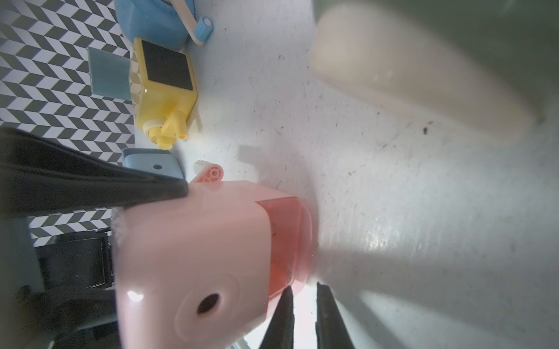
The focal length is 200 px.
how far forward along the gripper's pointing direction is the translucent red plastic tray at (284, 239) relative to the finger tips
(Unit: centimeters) 1.4 centimeters from the fingertips.
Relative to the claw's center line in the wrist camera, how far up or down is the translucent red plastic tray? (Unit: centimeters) Move 1.8 centimeters up.
